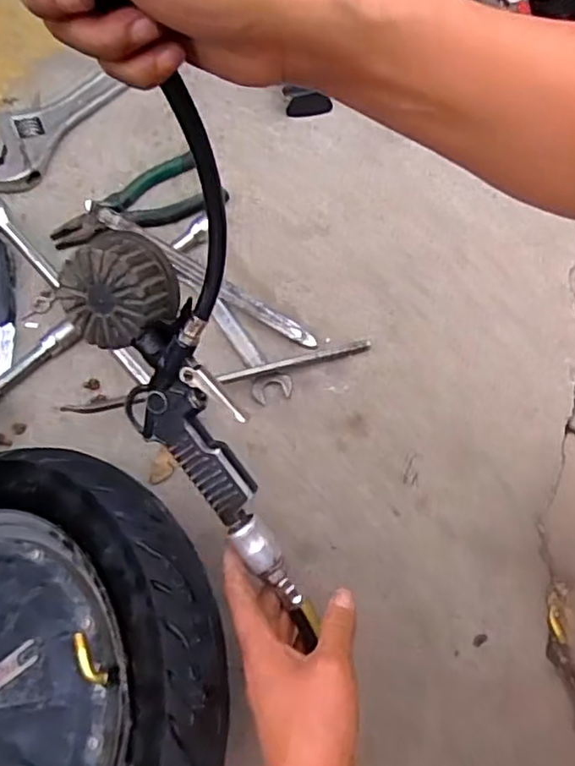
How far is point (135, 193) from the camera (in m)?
0.699
